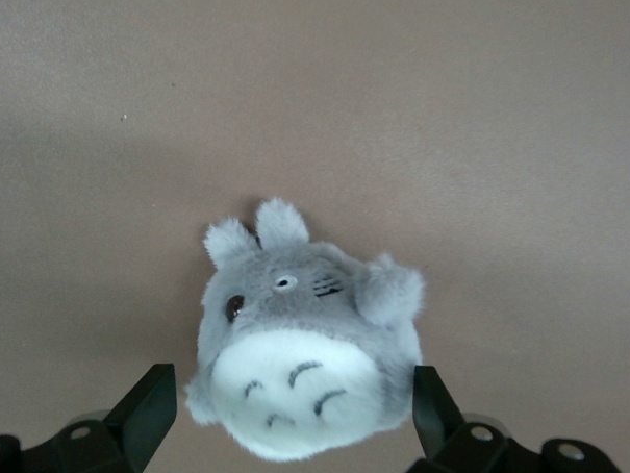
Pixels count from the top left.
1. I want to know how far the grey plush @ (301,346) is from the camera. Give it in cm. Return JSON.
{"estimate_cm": 12.2}
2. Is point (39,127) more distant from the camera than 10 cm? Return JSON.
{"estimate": true}
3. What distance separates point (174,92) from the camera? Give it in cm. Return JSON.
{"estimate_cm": 17.2}
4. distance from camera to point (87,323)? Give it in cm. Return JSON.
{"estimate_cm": 18.3}
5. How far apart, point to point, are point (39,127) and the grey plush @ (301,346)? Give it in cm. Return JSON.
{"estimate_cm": 14.2}
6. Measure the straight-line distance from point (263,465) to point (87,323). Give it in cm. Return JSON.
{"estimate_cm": 11.2}
